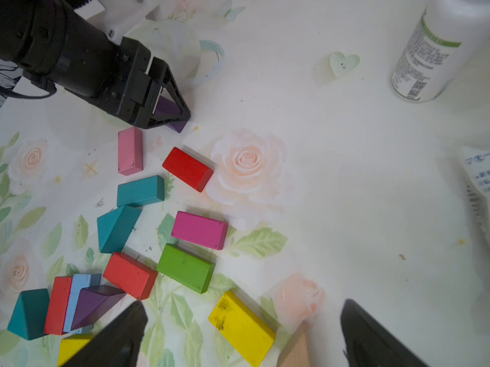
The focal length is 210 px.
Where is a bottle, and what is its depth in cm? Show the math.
Position in the image: (431, 57)
Endpoints: (421, 14), (470, 58)
Size in the image = √((470 - 421)² + (58 - 14)²) = 66 px
Real size ≈ 4.9 cm
Depth = focal length · real size / size in the image = 210 · 4.9 / 66 = 15.6 cm
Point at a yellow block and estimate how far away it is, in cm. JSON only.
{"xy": [73, 344], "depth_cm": 23.4}
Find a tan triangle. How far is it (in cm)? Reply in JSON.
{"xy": [295, 352], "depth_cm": 16.4}
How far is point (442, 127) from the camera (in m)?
0.200
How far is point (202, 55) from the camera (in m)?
0.304
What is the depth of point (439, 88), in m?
0.192
